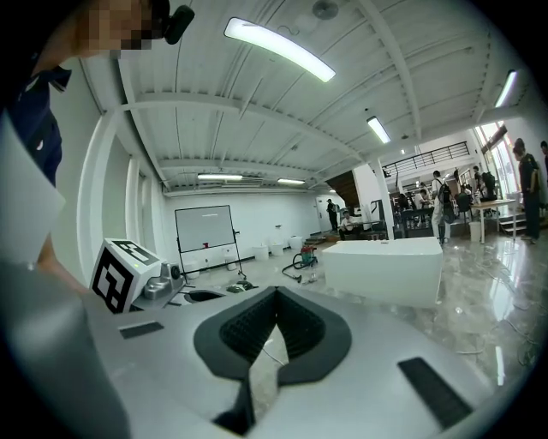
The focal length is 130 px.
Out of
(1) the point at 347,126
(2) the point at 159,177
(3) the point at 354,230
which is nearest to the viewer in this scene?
(1) the point at 347,126

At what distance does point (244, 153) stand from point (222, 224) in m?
1.781

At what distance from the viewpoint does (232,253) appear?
3885mm

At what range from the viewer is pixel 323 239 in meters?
5.373

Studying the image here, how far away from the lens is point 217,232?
108.65 inches

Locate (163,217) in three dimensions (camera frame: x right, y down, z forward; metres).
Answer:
(-3.176, -0.110, 2.967)

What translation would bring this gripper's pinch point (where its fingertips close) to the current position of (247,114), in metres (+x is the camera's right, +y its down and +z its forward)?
(-0.446, -1.645, 1.489)

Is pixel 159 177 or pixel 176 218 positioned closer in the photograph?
pixel 176 218

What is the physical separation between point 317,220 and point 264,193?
3.077 metres

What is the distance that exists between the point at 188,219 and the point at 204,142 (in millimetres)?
1609

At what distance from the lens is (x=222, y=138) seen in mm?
2210

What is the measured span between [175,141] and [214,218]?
1.792m

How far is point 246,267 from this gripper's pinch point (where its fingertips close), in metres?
3.848

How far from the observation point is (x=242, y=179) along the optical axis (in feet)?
13.151

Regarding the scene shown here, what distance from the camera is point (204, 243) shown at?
8.428 ft

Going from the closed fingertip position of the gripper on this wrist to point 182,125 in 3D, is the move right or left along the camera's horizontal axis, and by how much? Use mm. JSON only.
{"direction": "left", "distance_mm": 1581}

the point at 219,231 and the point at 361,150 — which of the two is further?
the point at 361,150

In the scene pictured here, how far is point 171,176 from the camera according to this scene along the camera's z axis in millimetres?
2901

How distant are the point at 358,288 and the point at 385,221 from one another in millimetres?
3180

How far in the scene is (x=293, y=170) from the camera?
4129 mm

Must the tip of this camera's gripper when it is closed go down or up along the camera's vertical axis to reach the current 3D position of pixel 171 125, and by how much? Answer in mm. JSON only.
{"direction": "up", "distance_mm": 1641}

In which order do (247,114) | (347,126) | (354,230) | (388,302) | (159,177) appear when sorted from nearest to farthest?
(388,302) < (247,114) < (347,126) < (159,177) < (354,230)

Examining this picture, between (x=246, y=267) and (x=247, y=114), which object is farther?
(x=246, y=267)

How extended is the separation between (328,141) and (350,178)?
2.929 meters

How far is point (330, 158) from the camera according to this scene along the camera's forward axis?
374.9 cm

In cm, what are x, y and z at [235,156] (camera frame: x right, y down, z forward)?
(-103.7, -161.8, 297.4)

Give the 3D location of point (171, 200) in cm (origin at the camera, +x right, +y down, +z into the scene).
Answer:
(-337.0, -67.2, 345.7)
